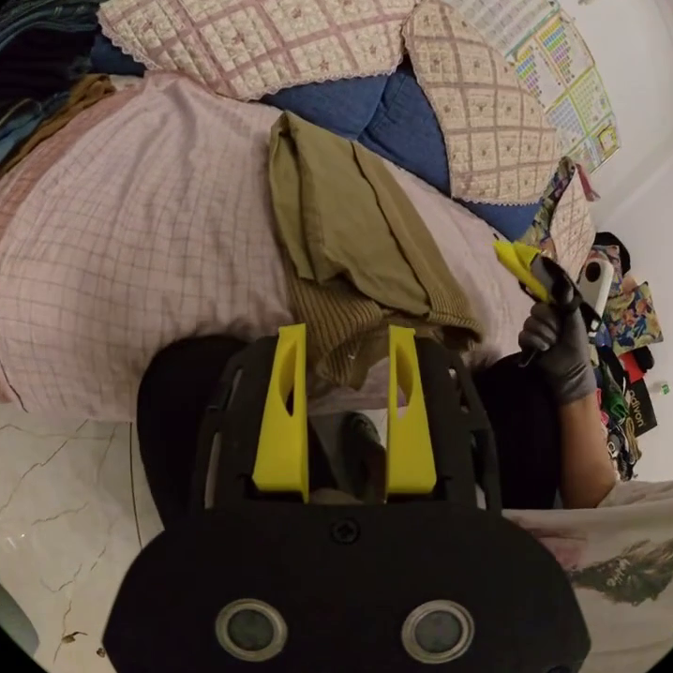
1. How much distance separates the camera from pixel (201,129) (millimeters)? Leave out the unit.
368
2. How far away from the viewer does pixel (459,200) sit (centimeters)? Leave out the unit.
101.2
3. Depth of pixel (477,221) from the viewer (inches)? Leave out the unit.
40.9
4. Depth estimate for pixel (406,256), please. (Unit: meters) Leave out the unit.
0.396
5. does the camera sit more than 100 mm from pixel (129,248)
yes
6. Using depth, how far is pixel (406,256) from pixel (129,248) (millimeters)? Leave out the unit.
387
